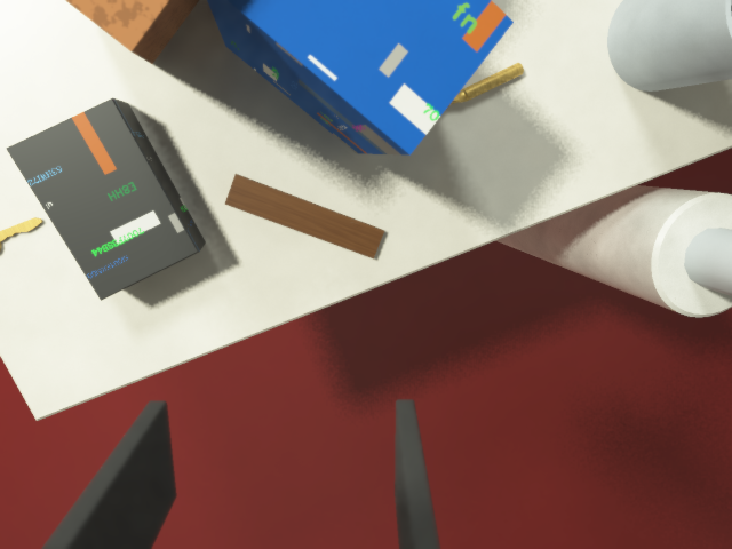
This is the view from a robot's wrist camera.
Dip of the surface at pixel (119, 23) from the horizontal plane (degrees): 10
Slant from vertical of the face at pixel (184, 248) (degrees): 90
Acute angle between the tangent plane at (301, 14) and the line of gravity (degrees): 90
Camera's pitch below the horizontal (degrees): 75
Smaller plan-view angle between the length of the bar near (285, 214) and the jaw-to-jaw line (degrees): 22
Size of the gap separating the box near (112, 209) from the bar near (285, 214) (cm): 2
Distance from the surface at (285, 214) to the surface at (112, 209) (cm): 10
